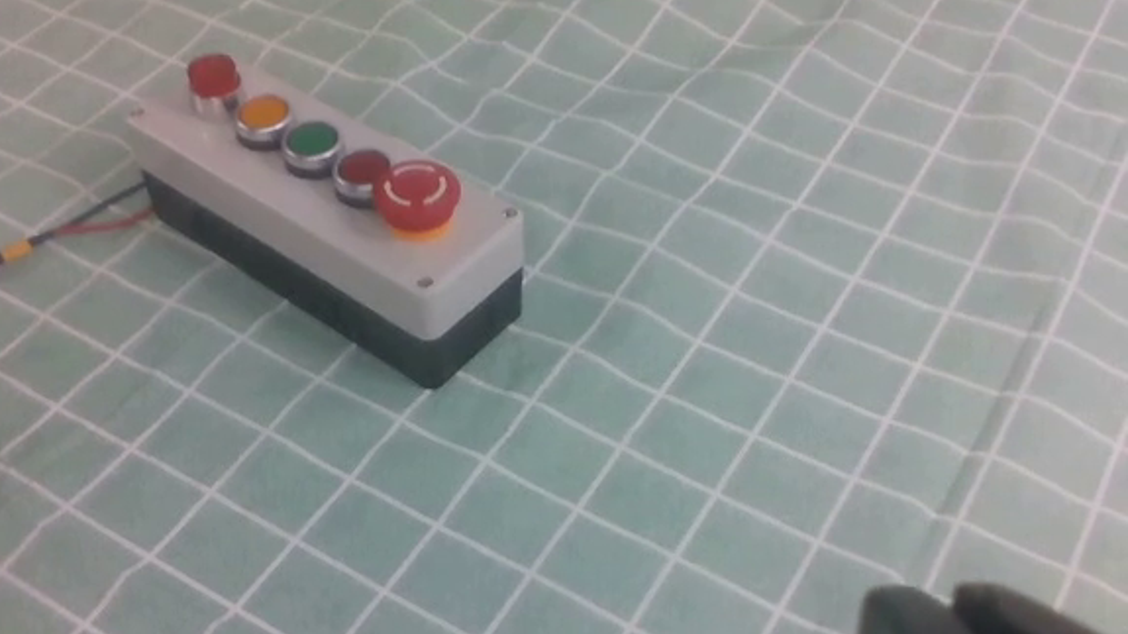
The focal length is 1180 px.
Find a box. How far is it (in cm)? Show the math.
Pixel: (324, 220)
Opposite edges: (150, 94), (511, 323)
Size in pixels = √((511 - 150)² + (323 - 94)²) = 428 px
Actual size ≈ 21.3 cm
Distance from the camera = focal length · actual size / size in pixels = 1180 · 21.3 / 428 = 58.7 cm
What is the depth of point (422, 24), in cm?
74.4
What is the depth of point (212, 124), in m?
0.58
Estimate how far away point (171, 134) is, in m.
0.58
